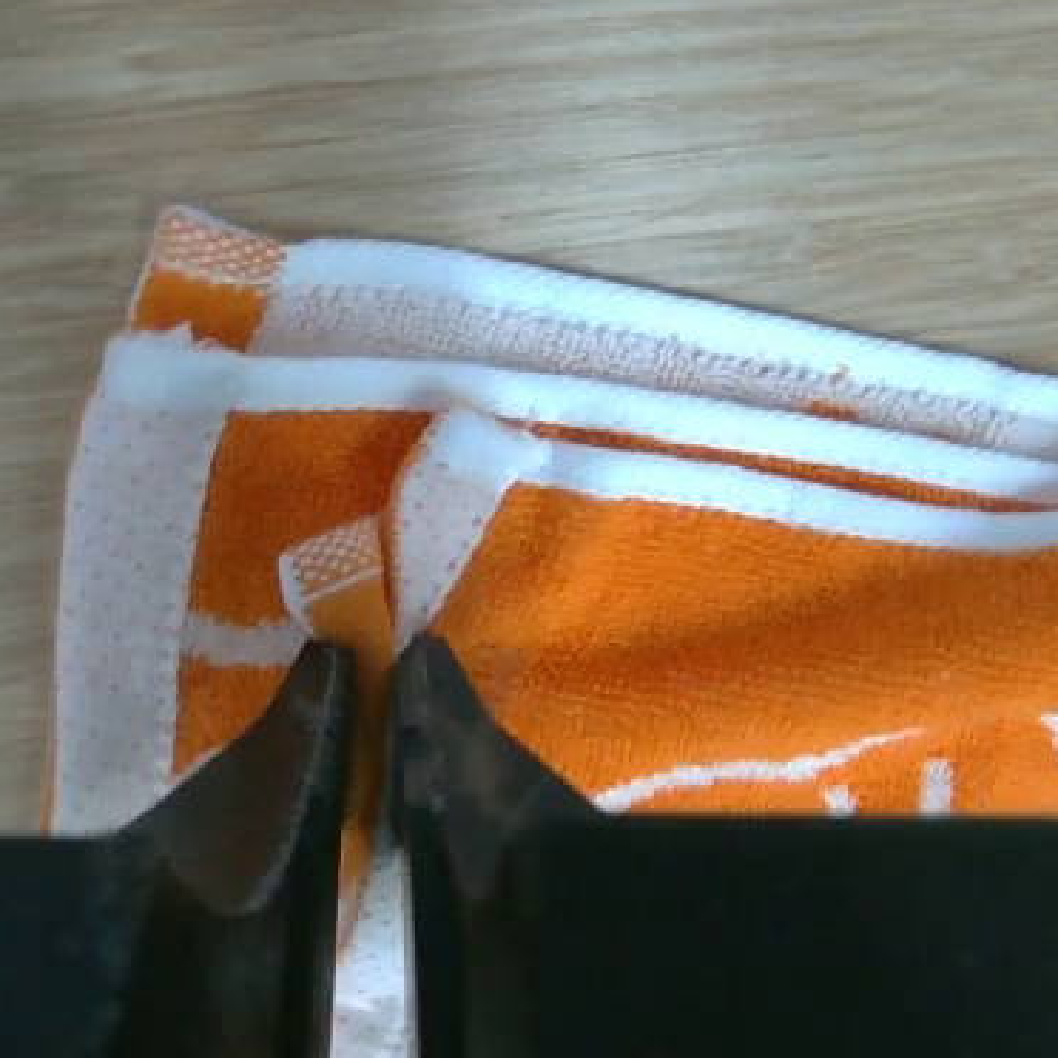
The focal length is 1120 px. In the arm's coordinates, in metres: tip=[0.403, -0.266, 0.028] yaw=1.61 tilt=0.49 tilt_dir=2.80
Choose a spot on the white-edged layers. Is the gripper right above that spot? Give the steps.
White-edged layers: at (362, 598)
Going straight down, the gripper lands at: (365, 610)
Error right in the image ≈ -0.003 m
Error up in the image ≈ 0.011 m
Image right, in the arm's axes = (cos(yaw), sin(yaw)) = (cos(1.61), sin(1.61)) = (-0.039, 0.999)
Image up, in the arm's axes = (-sin(yaw), cos(yaw)) = (-0.999, -0.039)
Move = error right × image right + error up × image up = -0.003 × (-0.039, 0.999) + 0.011 × (-0.999, -0.039) = (-0.011, -0.003) m
Goal = tip + move = (0.403, -0.266) + (-0.011, -0.003) = (0.392, -0.269) m
Distance to move = √((-0.011)² + (-0.003)²) = 0.011 m
Lined up (within 0.02 m)? 0.011 < 0.02, so yes
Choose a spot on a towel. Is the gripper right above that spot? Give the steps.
Towel: at (775, 598)
Going straight down, the gripper lands at: (365, 610)
Error right in the image ≈ 0.055 m
Error up in the image ≈ 0.004 m
Image right, in the arm's axes = (cos(yaw), sin(yaw)) = (cos(1.61), sin(1.61)) = (-0.039, 0.999)
Image up, in the arm's axes = (-sin(yaw), cos(yaw)) = (-0.999, -0.039)
Move = error right × image right + error up × image up = 0.055 × (-0.039, 0.999) + 0.004 × (-0.999, -0.039) = (-0.006, 0.055) m
Goal = tip + move = (0.403, -0.266) + (-0.006, 0.055) = (0.397, -0.211) m
Distance to move = √((-0.006)² + 0.055²) = 0.055 m
Lined up (within 0.02 m)? 0.055 ≥ 0.02, so no
